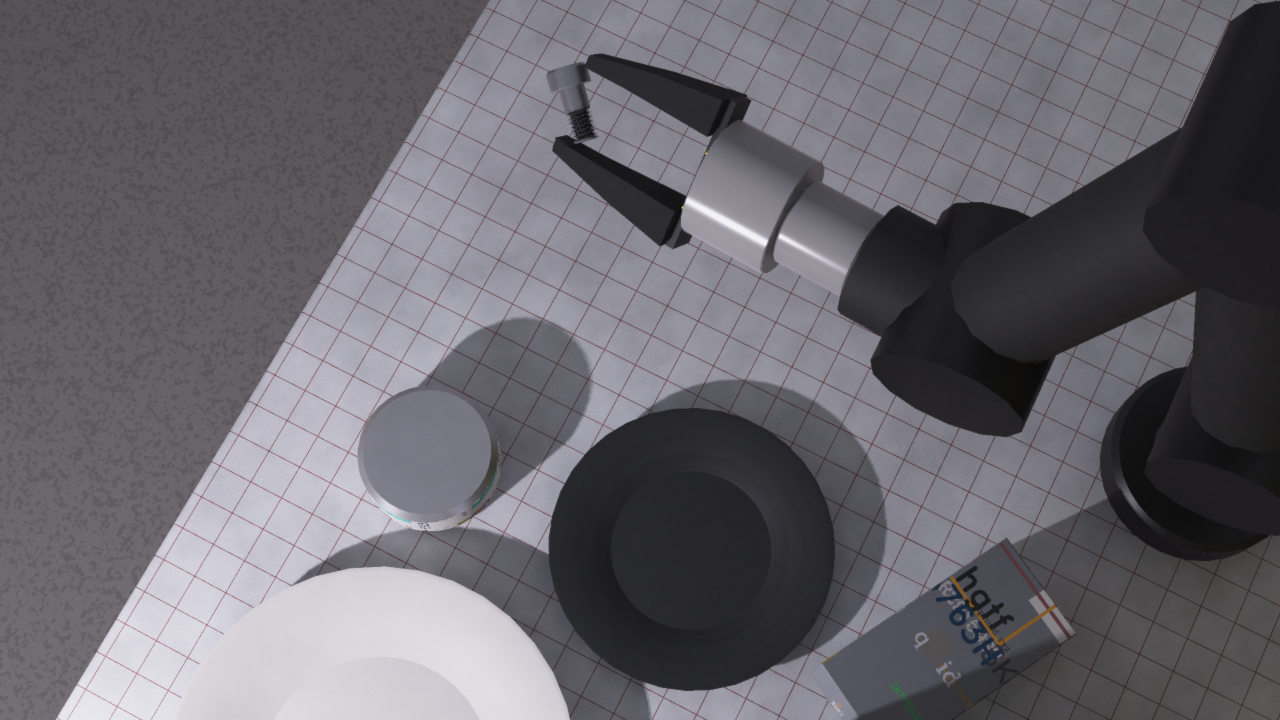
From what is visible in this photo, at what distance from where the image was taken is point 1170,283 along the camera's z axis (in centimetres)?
80.2

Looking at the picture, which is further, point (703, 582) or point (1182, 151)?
point (703, 582)

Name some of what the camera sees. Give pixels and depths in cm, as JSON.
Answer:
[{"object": "bolt", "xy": [574, 98], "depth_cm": 103.9}, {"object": "can", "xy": [429, 458], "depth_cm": 107.8}]

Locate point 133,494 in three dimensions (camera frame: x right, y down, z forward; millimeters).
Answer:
(-514, 136, 1821)

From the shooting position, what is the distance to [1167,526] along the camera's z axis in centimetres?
106.7

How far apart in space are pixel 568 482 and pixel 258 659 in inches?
8.33

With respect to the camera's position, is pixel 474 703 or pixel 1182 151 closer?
pixel 1182 151

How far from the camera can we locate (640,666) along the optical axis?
1.064 meters

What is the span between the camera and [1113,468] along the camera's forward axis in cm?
108.1

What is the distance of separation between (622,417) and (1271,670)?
0.420 meters

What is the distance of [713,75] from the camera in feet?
3.907

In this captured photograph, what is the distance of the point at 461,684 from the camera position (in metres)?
1.069

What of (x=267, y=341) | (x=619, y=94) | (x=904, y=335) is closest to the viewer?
(x=904, y=335)

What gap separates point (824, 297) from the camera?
1146 millimetres

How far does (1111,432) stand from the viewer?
109.2cm

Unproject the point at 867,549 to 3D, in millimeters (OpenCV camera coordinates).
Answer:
(139, 116, 1098)

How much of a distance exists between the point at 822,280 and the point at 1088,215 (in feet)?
0.648

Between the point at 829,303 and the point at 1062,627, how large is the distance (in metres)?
0.253
